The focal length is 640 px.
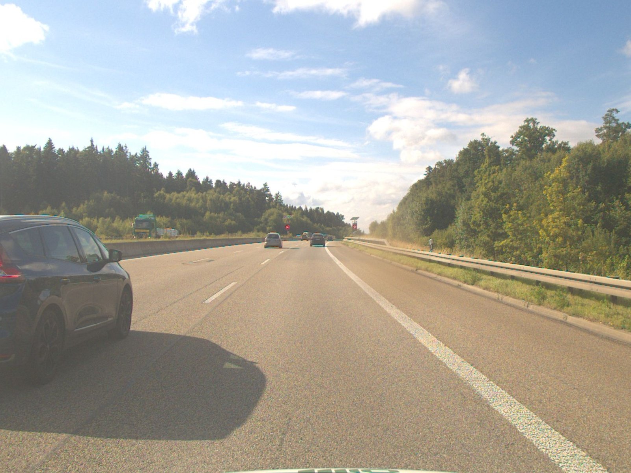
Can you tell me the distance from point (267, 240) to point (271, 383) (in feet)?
194

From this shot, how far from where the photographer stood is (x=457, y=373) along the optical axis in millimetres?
7054

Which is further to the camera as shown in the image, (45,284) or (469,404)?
(45,284)

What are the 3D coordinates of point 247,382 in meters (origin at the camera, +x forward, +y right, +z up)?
(6.42, -0.68, -1.41)

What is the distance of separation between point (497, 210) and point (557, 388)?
115ft

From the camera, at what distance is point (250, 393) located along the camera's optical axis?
6106mm

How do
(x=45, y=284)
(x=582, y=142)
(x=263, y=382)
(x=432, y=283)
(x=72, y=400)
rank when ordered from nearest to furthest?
(x=72, y=400)
(x=45, y=284)
(x=263, y=382)
(x=432, y=283)
(x=582, y=142)

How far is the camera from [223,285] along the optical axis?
60.2 feet

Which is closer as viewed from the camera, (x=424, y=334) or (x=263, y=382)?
(x=263, y=382)

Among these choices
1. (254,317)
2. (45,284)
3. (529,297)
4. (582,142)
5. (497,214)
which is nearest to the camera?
(45,284)

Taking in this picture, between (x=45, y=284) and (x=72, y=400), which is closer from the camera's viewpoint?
(x=72, y=400)

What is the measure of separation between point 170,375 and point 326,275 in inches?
655

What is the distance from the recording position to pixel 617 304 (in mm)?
12252

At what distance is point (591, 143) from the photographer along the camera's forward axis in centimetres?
6550

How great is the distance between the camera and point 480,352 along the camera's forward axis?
829 centimetres

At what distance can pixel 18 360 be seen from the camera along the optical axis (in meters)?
5.42

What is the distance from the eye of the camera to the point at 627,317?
1071 centimetres

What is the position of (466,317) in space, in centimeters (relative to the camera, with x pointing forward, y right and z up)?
(1180, 280, -143)

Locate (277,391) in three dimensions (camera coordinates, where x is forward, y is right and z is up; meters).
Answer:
(6.18, -0.37, -1.43)

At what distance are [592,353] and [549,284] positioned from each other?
8110 mm

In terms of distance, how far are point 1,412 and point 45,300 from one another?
44.7 inches

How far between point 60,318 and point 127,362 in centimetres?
122

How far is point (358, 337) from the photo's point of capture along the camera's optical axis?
9365 millimetres
